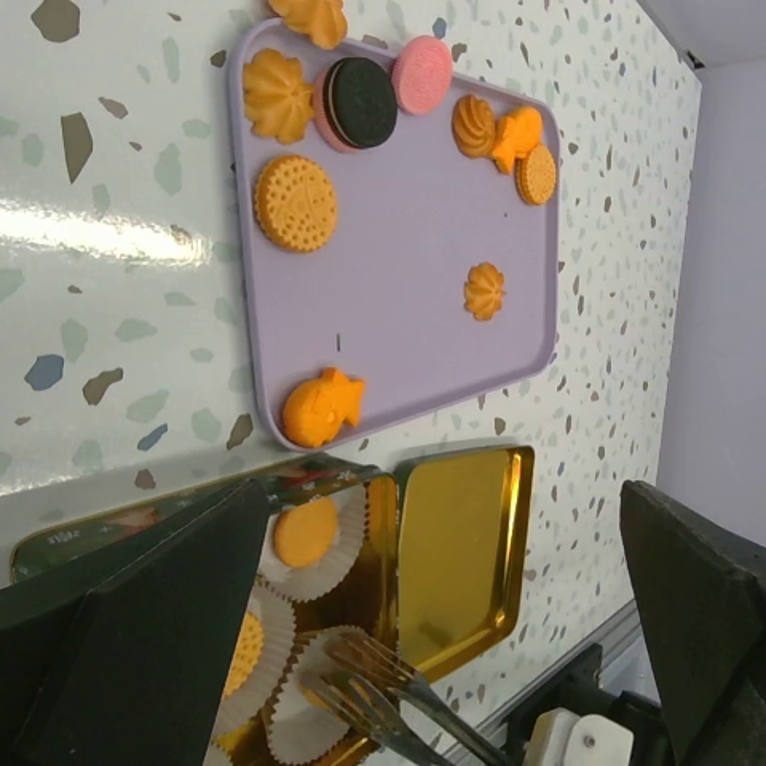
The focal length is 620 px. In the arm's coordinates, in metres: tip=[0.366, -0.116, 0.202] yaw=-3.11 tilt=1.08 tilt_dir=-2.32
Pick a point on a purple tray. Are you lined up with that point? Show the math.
Purple tray: at (371, 307)
Where the gripper would land, going straight down: (90, 399)
Gap right in the picture ≈ 0.162 m
Gap up in the picture ≈ 0.034 m
Picture right, in the arm's axes = (cos(yaw), sin(yaw)) = (cos(-3.11), sin(-3.11)) = (-1.000, -0.032)
Picture up, in the arm's axes = (-sin(yaw), cos(yaw)) = (0.032, -1.000)
Move = gap right * picture right + gap up * picture up = 0.162 * (-1.000, -0.032) + 0.034 * (0.032, -1.000) = (-0.161, -0.039) m
Goal = tip + move = (0.366, -0.116) + (-0.161, -0.039) = (0.205, -0.155) m
Distance to move = sqrt((-0.161)^2 + (-0.039)^2) = 0.166 m
Lined up (within 0.02 m)? 0.166 >= 0.02, so no
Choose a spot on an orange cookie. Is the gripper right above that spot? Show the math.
Orange cookie: at (296, 198)
Where the gripper would land, going straight down: (90, 399)
Gap right in the picture ≈ 0.098 m
Gap up in the picture ≈ 0.091 m
Picture right, in the arm's axes = (cos(yaw), sin(yaw)) = (cos(-3.11), sin(-3.11)) = (-1.000, -0.032)
Picture up, in the arm's axes = (-sin(yaw), cos(yaw)) = (0.032, -1.000)
Move = gap right * picture right + gap up * picture up = 0.098 * (-1.000, -0.032) + 0.091 * (0.032, -1.000) = (-0.095, -0.094) m
Goal = tip + move = (0.366, -0.116) + (-0.095, -0.094) = (0.271, -0.210) m
Distance to move = sqrt((-0.095)^2 + (-0.094)^2) = 0.134 m
Lined up (within 0.02 m)? 0.134 >= 0.02, so no
